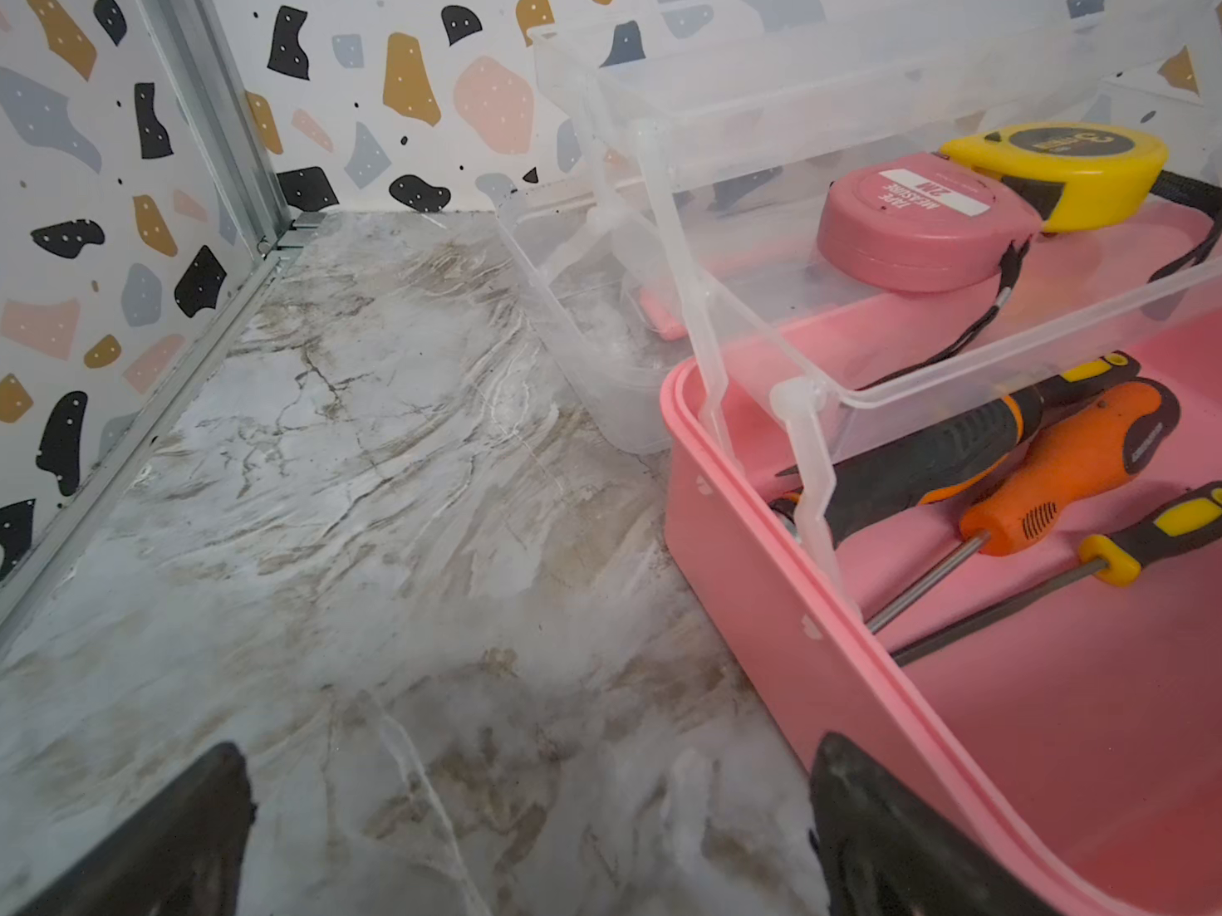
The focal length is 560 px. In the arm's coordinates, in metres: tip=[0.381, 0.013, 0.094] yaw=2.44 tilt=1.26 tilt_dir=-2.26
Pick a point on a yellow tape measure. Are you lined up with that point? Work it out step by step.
Yellow tape measure: at (1084, 171)
Where the gripper would land if lowered straight down: (546, 879)
Error right in the picture ≈ 0.184 m
Error up in the picture ≈ 0.158 m
Picture right, in the arm's axes = (cos(yaw), sin(yaw)) = (cos(2.44), sin(2.44)) = (-0.764, 0.645)
Picture up, in the arm's axes = (-sin(yaw), cos(yaw)) = (-0.645, -0.764)
Move = error right × picture right + error up × picture up = 0.184 × (-0.764, 0.645) + 0.158 × (-0.645, -0.764) = (-0.242, -0.002) m
Target = tip + move = (0.381, 0.013) + (-0.242, -0.002) = (0.139, 0.011) m
Length of the move = √((-0.242)² + (-0.002)²) = 0.242 m
Lined up (within 0.02 m)? 0.242 ≥ 0.02, so no
